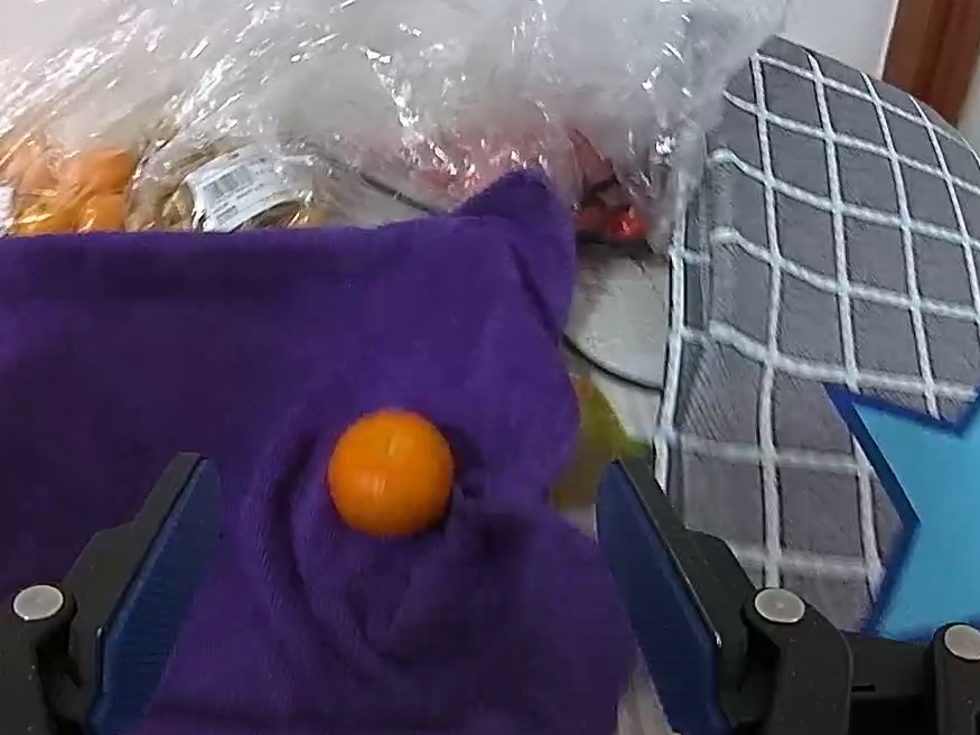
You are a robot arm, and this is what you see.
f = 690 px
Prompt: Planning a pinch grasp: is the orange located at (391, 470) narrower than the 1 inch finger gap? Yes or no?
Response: no

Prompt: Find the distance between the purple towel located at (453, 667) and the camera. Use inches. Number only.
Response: 6.9

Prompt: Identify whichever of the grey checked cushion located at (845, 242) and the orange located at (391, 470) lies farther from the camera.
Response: grey checked cushion

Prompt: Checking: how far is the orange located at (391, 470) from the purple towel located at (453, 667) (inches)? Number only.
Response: 2.5

